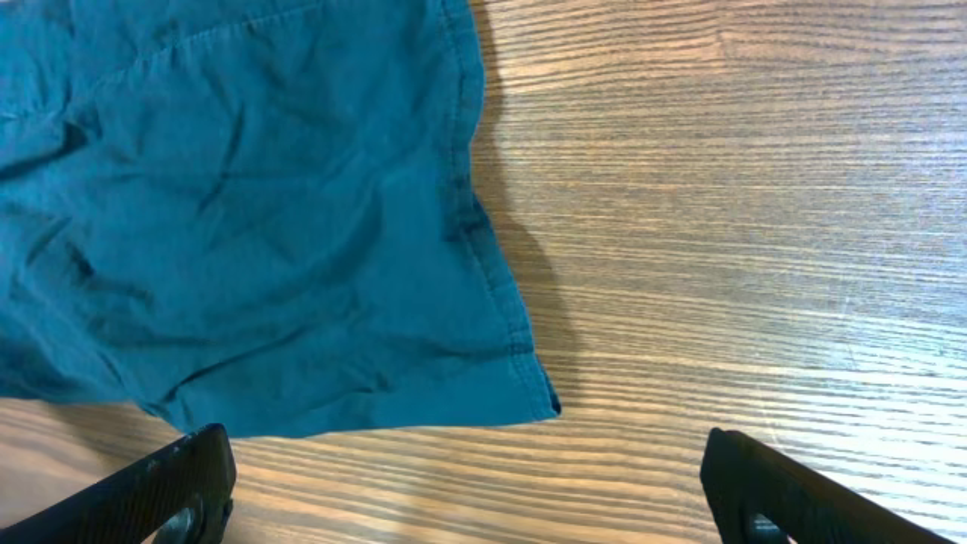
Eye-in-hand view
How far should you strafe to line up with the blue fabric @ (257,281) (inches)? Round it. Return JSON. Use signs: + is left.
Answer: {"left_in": 5}
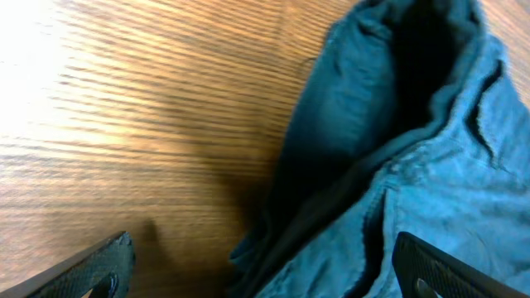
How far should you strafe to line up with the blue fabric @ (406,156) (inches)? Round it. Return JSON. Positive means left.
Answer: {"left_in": -4}
